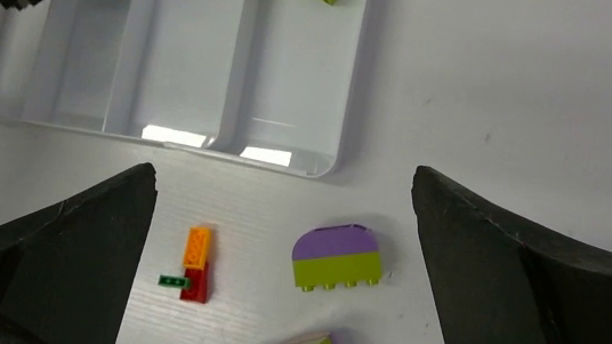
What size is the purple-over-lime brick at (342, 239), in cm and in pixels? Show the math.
Physical size ≈ 6.0 cm
Endpoints: (294, 245), (375, 236)
Apparent size = √((375 - 294)² + (245 - 236)²) = 81 px
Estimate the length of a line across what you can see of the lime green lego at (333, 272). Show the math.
Physical size ≈ 6.3 cm
Endpoints: (295, 276), (382, 267)
Apparent size = √((382 - 295)² + (276 - 267)²) = 87 px
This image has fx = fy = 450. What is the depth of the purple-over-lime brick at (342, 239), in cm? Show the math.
Distance from the camera = focal length × physical size / apparent size = 450 × 6.0 / 81 = 33.3 cm
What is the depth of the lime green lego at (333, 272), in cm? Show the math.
Distance from the camera = focal length × physical size / apparent size = 450 × 6.3 / 87 = 32.6 cm
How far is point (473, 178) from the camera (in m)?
0.348
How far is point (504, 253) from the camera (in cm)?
8.2
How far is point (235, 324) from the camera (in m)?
0.362
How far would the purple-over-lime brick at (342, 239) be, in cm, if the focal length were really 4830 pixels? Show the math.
Distance from the camera = focal length × physical size / apparent size = 4830 × 6.0 / 81 = 357.8 cm
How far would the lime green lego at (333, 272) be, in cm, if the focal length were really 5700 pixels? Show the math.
Distance from the camera = focal length × physical size / apparent size = 5700 × 6.3 / 87 = 412.8 cm
